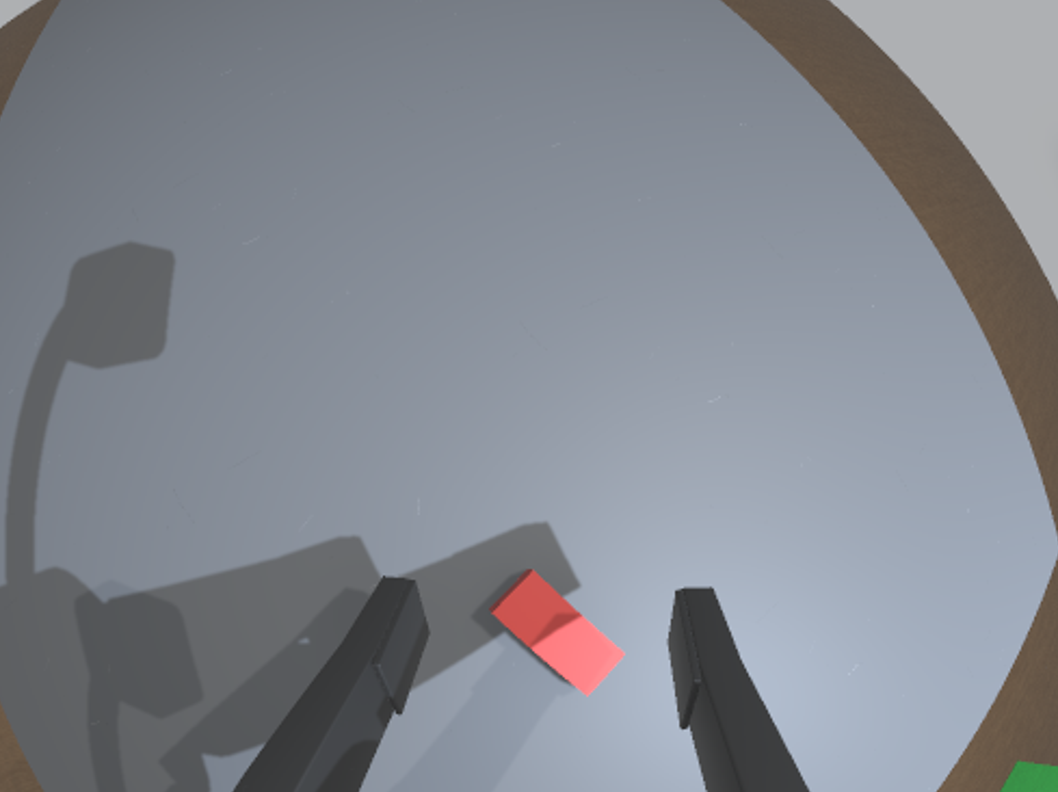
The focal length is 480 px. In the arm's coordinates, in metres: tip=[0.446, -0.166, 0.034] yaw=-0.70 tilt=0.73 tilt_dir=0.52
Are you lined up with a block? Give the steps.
Block: at (557, 632)
Where the gripper would land, going straight down: (529, 607)
Offset right in the image ≈ 0.010 m
Offset up in the image ≈ -0.009 m
Image right, in the arm's axes = (cos(yaw), sin(yaw)) = (cos(-0.70), sin(-0.70)) = (0.765, -0.644)
Image up, in the arm's axes = (-sin(yaw), cos(yaw)) = (0.644, 0.765)
Move = offset right × image right + offset up × image up = 0.010 × (0.765, -0.644) + (-0.009) × (0.644, 0.765) = (0.002, -0.013) m
New position = tip + move = (0.446, -0.166) + (0.002, -0.013) = (0.448, -0.179) m
Length of the move = √(0.002² + (-0.013)²) = 0.013 m
Lined up (within 0.02 m)? 0.013 < 0.02, so yes
